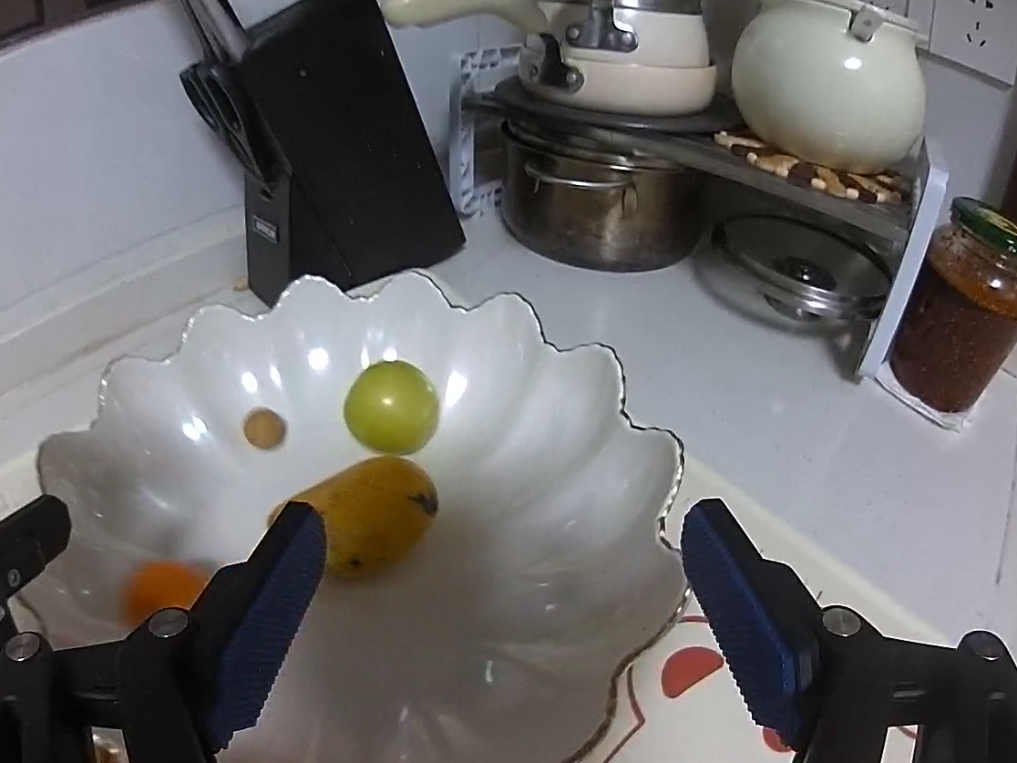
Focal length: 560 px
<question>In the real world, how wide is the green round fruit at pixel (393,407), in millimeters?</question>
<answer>47 millimeters</answer>
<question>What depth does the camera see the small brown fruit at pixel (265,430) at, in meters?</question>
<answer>0.288 meters</answer>
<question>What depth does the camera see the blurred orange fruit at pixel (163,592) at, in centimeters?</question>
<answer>18.3 centimeters</answer>
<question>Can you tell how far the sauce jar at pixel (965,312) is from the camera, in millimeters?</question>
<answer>284 millimeters</answer>
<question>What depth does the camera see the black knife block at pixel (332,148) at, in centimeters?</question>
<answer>34.2 centimeters</answer>
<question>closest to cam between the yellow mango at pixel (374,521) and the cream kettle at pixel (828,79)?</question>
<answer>the yellow mango</answer>
